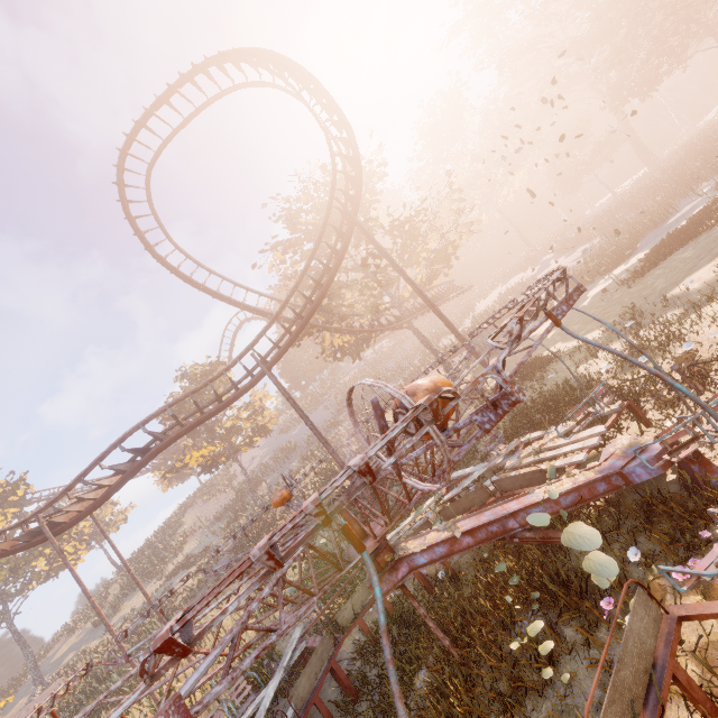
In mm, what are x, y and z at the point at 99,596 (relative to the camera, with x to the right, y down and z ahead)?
(-33956, 31023, 46938)

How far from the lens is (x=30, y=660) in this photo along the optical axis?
33500 millimetres

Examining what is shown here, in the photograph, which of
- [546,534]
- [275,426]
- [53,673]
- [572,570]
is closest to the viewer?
[572,570]

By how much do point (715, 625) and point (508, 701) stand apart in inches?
100

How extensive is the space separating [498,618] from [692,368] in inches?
296

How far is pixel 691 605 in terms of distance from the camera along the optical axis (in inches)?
141

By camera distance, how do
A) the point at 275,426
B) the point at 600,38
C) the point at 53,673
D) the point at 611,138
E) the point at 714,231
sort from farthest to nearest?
the point at 275,426, the point at 611,138, the point at 600,38, the point at 53,673, the point at 714,231

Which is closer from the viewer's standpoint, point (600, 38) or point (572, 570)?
point (572, 570)

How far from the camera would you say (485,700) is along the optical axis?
512 cm

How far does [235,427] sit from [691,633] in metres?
33.5

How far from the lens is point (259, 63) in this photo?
1606 centimetres

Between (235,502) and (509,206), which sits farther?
(509,206)

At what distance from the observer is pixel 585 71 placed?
46312mm

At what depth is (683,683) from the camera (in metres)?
3.28

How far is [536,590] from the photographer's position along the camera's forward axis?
5836 mm

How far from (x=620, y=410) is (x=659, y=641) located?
5401mm

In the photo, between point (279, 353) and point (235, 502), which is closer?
point (279, 353)

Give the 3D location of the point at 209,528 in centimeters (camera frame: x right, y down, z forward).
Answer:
(-1669, 1894, 4000)

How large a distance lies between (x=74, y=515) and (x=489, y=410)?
1945 cm

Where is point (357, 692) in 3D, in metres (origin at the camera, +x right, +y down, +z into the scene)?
(-0.04, 7.09, 7.62)

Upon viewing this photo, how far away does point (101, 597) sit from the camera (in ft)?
151

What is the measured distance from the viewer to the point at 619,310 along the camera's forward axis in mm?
15609

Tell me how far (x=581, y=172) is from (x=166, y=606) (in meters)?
73.4
